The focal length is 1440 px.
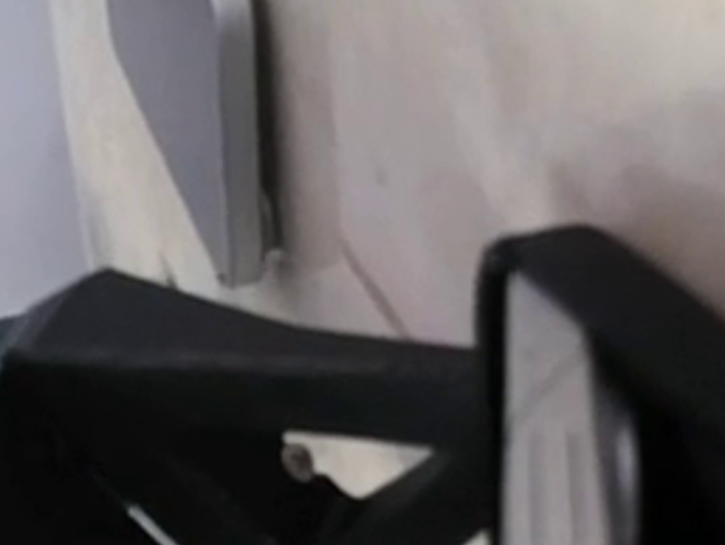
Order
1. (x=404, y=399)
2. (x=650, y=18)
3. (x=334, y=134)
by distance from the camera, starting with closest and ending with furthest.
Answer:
(x=650, y=18)
(x=404, y=399)
(x=334, y=134)

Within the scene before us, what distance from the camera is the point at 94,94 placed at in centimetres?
53.4

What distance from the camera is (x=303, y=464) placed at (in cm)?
22.1

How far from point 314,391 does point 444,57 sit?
4.6 cm

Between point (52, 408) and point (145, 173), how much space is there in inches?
10.10

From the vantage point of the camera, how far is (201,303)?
199 millimetres

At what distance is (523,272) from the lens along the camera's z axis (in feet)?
0.47

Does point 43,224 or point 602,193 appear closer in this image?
point 602,193

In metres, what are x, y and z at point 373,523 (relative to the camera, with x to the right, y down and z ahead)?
(0.001, 0.035, 0.200)

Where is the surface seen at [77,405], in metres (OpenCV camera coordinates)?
(-0.040, 0.018, 0.203)

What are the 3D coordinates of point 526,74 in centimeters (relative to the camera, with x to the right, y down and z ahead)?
(1.9, -2.3, 16.4)

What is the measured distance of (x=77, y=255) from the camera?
721 mm

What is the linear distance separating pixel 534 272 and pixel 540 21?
0.109 ft

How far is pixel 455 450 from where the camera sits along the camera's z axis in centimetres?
17.7

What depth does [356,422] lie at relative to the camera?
18.0 cm

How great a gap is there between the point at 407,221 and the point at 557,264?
77 millimetres

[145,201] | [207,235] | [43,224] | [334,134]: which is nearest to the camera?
[334,134]

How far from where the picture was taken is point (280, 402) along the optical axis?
18.4cm

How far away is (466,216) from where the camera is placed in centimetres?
19.2

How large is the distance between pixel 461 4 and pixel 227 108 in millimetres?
102

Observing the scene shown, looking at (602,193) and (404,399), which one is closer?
(602,193)

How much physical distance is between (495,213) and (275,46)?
3.95 inches
